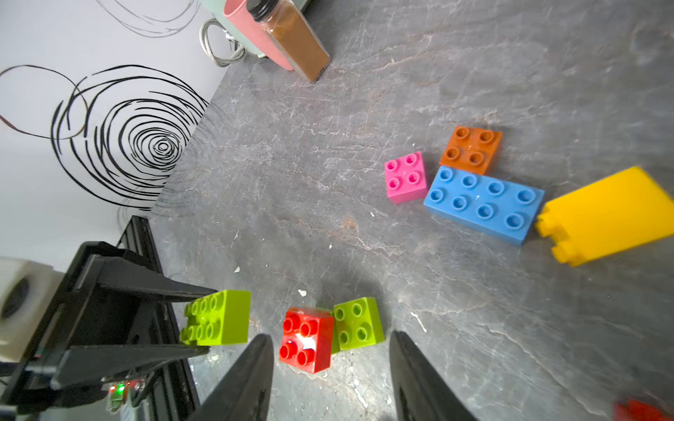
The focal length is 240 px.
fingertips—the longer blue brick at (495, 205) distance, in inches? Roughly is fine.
5 inches.
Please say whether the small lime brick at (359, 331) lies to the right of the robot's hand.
Yes.
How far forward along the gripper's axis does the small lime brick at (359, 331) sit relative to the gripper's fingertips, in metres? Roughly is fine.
0.06 metres.
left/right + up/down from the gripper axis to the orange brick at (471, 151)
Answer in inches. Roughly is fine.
The gripper should go 4 inches right and 2 inches up.
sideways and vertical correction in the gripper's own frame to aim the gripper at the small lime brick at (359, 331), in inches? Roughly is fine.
1 inch right; 3 inches down.
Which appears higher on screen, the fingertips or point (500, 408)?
In the camera image, the fingertips appear higher than point (500, 408).
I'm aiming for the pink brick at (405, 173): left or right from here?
Right.
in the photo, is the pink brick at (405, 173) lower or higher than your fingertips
The pink brick at (405, 173) is higher in the photo.
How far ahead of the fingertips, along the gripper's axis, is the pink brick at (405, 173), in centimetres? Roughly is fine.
13 centimetres.
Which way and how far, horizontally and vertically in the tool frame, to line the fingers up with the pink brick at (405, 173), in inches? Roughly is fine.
In the tool frame, pointing the fingers straight at the pink brick at (405, 173) calls for a shift of 2 inches right and 1 inch up.
